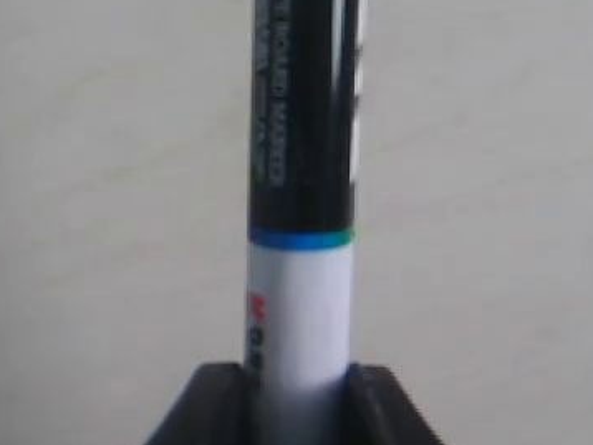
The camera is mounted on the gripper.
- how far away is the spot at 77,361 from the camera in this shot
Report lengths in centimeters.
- roughly 17.1 centimeters
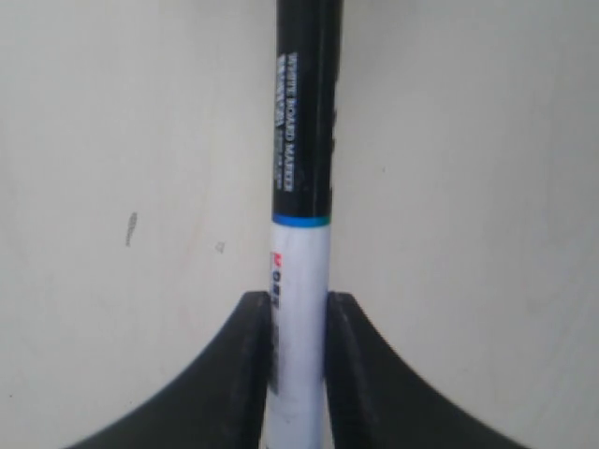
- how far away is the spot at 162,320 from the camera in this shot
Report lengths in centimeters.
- roughly 17.3 centimeters
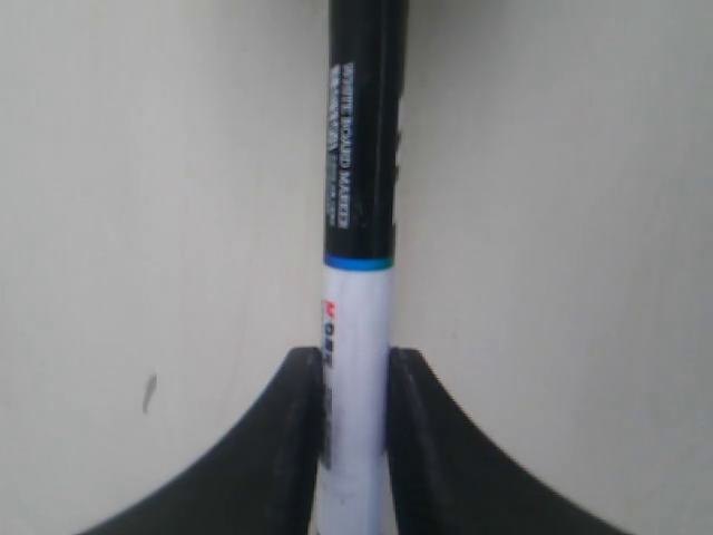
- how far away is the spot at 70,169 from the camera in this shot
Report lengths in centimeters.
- roughly 14.0 centimeters
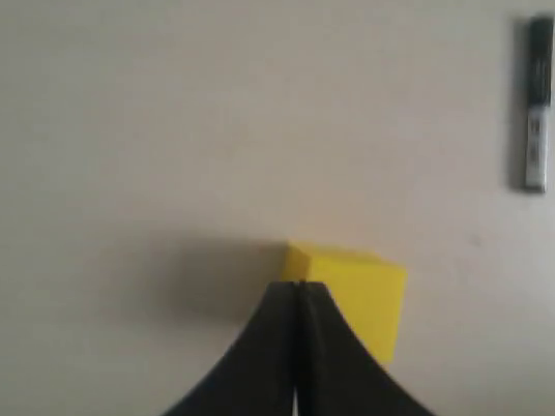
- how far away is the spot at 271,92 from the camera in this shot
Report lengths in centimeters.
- roughly 34.0 centimeters
